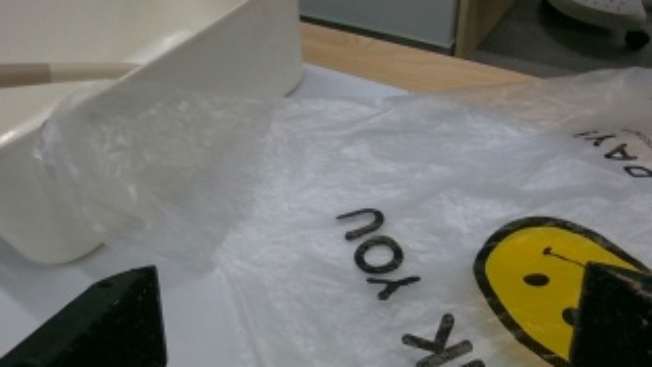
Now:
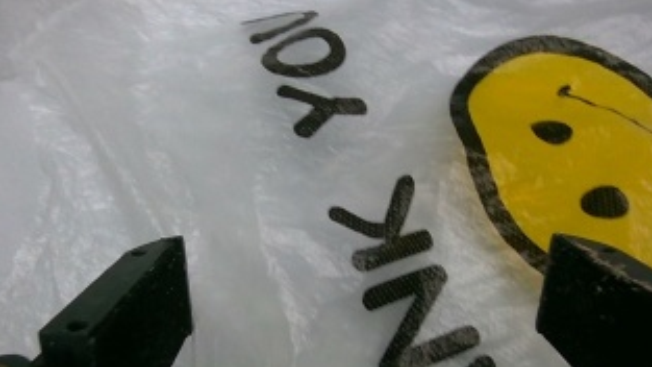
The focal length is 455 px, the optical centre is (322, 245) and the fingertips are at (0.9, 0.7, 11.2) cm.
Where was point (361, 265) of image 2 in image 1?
out of view
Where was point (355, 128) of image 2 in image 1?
[412, 289]
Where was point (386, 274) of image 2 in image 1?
out of view
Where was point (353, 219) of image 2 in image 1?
[417, 341]
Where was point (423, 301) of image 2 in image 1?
out of view
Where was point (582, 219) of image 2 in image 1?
[565, 327]
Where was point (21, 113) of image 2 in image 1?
[223, 292]
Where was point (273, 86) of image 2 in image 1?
[364, 277]
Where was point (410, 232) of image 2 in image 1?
[454, 344]
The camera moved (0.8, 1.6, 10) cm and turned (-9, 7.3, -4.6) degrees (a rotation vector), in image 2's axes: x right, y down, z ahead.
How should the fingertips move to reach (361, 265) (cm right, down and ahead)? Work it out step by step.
Match in image 1: out of view, so can't triangulate
Depth by eye ≈ 12.4 cm
Right of the camera = (x - centre x) · depth / focal length = (361 - 322) · 12.4 / 455 = 1.1 cm
Down from the camera = (y - centre y) · depth / focal length = (265 - 245) · 12.4 / 455 = 0.5 cm
From the fingertips = (right, down, depth) - fingertips = (1.1, 0.5, 12.4) - (0.9, 0.7, 11.2) = (0.2, -0.2, 1.2) cm
Between the fingers? maybe
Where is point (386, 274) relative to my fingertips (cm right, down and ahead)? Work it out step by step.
Match in image 1: out of view, so can't triangulate
Depth by eye ≈ 12.3 cm
Right of the camera = (x - centre x) · depth / focal length = (386 - 322) · 12.3 / 455 = 1.7 cm
Down from the camera = (y - centre y) · depth / focal length = (274 - 245) · 12.3 / 455 = 0.8 cm
From the fingertips = (right, down, depth) - fingertips = (1.7, 0.8, 12.3) - (0.9, 0.7, 11.2) = (0.8, 0.1, 1.1) cm
Between the fingers? maybe
